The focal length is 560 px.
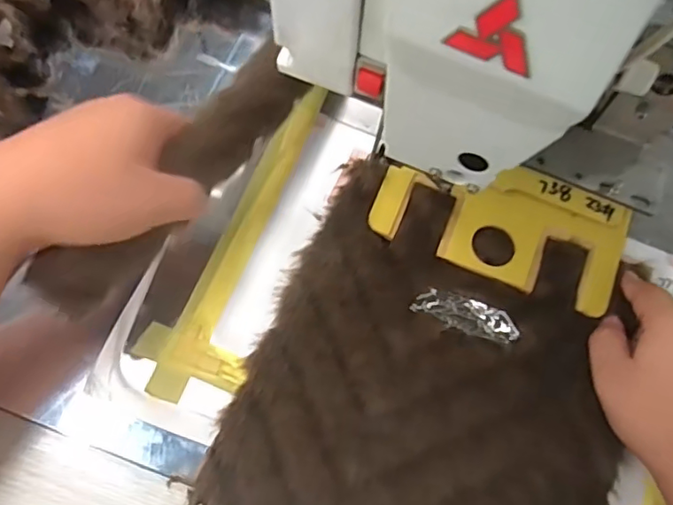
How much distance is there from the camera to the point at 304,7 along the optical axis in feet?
0.875

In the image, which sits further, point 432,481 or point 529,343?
point 529,343

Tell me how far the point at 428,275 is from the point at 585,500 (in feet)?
0.584

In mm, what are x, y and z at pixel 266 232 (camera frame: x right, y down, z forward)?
(-49, -13, 408)

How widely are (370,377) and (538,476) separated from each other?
0.122 meters

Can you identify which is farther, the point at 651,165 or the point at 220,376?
the point at 651,165

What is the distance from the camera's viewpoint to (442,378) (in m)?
0.363

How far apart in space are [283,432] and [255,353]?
0.189 feet

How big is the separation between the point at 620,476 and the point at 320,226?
0.873 ft

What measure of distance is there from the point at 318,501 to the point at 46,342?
0.216 meters

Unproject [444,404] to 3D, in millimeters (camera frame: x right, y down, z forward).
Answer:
(71, 100, 356)

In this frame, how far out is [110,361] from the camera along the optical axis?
373 millimetres

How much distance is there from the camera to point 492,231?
406mm

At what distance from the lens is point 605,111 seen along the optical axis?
1.371ft

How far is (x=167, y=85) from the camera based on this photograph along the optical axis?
448 millimetres

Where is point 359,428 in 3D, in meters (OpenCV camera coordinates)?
(0.015, 0.111, 0.347)

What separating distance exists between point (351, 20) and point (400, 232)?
170 mm

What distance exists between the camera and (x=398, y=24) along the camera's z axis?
0.799ft

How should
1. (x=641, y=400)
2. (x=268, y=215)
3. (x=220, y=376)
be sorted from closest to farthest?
1. (x=641, y=400)
2. (x=220, y=376)
3. (x=268, y=215)

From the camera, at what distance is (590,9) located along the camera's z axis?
0.665ft

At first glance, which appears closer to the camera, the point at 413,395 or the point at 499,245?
the point at 413,395

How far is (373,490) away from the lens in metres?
0.333

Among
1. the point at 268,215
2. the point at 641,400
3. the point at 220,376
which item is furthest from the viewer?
the point at 268,215
